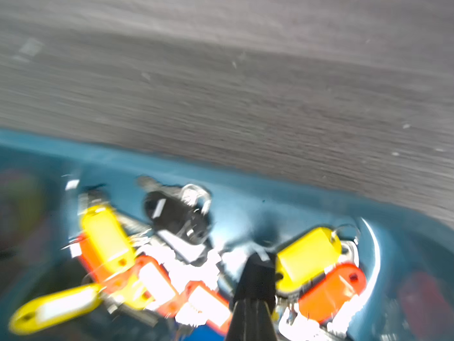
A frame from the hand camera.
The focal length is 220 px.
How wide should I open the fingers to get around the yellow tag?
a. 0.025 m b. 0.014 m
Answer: a
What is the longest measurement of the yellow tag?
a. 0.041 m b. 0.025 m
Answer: a
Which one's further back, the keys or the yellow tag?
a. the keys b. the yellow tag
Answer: a
